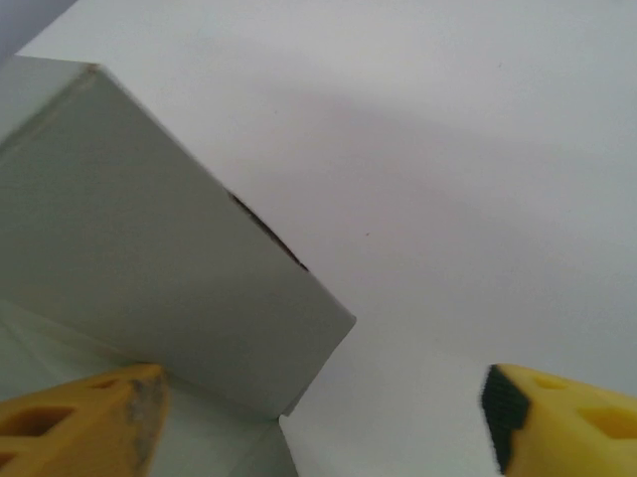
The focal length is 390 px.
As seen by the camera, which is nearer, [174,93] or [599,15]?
[599,15]

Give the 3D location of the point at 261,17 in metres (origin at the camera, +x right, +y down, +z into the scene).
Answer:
(-0.064, -0.246, 0.434)

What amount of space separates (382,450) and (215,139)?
286 millimetres

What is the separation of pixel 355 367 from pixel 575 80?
0.267 meters

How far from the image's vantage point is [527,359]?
0.708 ft

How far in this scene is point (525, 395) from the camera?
0.076 meters

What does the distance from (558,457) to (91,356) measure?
3.83 inches

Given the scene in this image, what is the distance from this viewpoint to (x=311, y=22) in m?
0.407

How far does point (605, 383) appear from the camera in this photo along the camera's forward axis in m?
0.202

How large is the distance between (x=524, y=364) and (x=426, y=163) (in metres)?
0.151

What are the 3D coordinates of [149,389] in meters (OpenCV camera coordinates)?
(-0.038, 0.034, 0.088)

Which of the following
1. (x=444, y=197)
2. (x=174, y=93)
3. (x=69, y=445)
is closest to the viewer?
(x=69, y=445)

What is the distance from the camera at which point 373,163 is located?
11.94 inches

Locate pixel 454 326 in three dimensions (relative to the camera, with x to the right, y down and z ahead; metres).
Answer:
(0.081, 0.053, 0.234)

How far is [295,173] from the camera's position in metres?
0.319

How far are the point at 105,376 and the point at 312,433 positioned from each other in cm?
17.1

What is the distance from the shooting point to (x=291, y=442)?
228 millimetres

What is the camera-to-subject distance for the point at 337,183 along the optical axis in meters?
0.303

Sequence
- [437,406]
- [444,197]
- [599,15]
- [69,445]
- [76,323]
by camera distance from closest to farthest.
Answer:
1. [69,445]
2. [76,323]
3. [437,406]
4. [444,197]
5. [599,15]

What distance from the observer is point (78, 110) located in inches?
2.88

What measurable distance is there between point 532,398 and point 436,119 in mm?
270

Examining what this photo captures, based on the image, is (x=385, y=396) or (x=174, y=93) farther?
(x=174, y=93)

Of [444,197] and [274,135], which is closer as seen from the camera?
[444,197]
